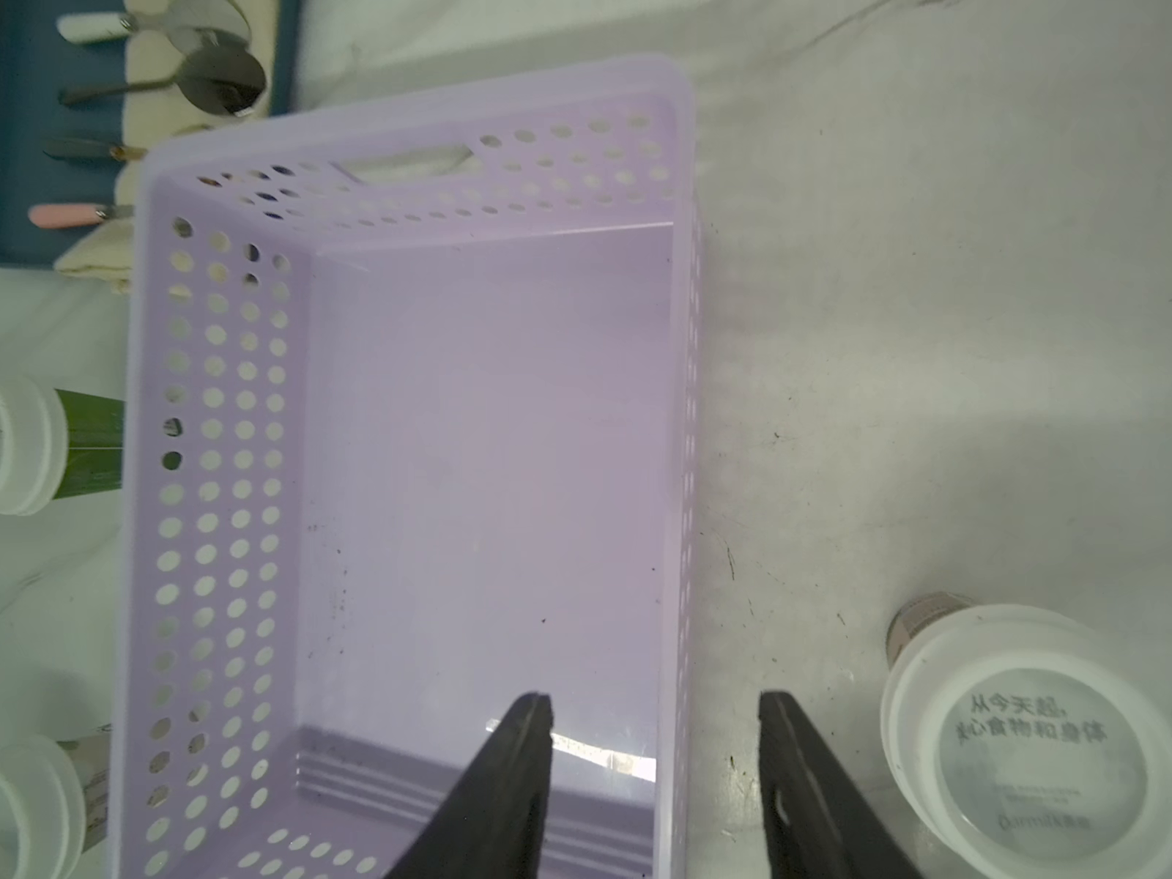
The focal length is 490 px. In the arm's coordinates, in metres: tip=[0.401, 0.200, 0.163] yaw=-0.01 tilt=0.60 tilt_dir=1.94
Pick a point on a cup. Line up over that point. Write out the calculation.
Cup: at (1036, 742)
Spot straight below the gripper: (729, 584)
Offset right in the picture ≈ 0.093 m
Offset up in the picture ≈ -0.025 m
Picture right, in the arm's axes = (cos(yaw), sin(yaw)) = (cos(-0.01), sin(-0.01)) = (1.000, -0.010)
Picture up, in the arm's axes = (-sin(yaw), cos(yaw)) = (0.010, 1.000)
Move = offset right × picture right + offset up × picture up = 0.093 × (1.000, -0.010) + (-0.025) × (0.010, 1.000) = (0.093, -0.026) m
Goal = tip + move = (0.401, 0.200) + (0.093, -0.026) = (0.494, 0.174) m
Distance to move = √(0.093² + (-0.026)²) = 0.097 m
Already lined up (within 0.02 m)? 0.097 ≥ 0.02, so no
